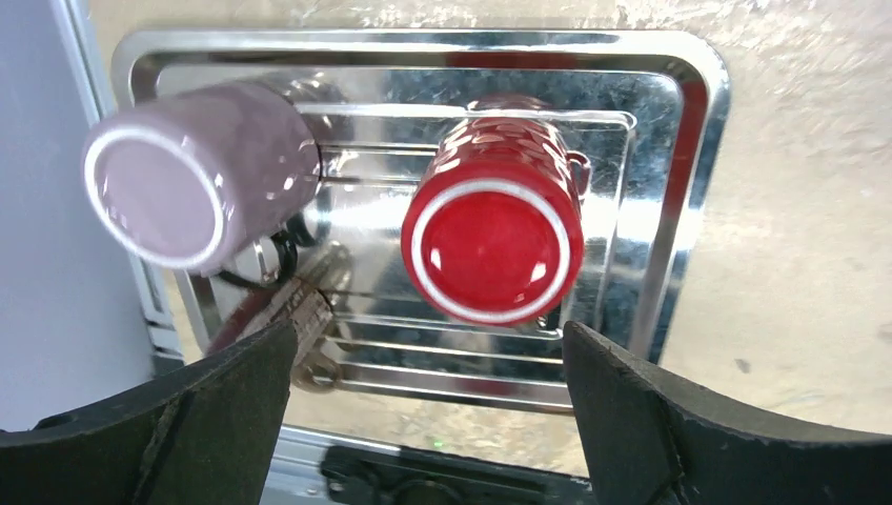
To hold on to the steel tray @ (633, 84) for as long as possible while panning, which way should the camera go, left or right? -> right
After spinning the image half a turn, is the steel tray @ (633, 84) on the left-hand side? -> yes
